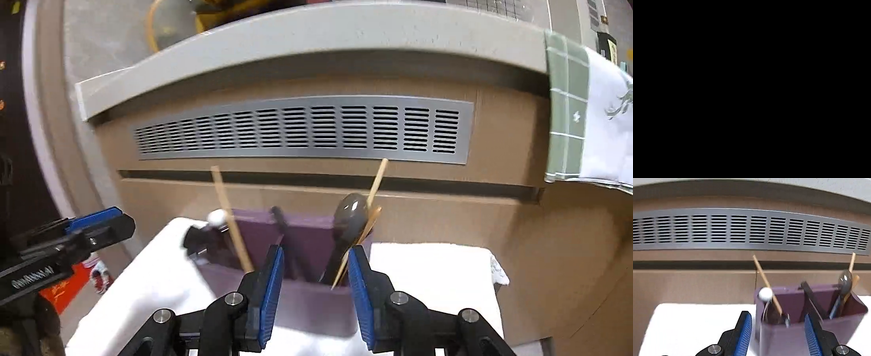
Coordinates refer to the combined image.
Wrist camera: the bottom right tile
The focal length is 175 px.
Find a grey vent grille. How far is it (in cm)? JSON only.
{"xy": [748, 232], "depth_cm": 32.8}
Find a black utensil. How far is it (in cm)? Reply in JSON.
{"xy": [809, 294], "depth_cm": 29.9}
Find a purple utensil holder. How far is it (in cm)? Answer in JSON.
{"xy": [776, 345], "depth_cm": 24.6}
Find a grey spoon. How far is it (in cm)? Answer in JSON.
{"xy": [845, 280], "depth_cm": 31.6}
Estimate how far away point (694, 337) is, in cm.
29.4
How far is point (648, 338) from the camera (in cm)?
25.7
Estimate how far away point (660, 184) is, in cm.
24.1
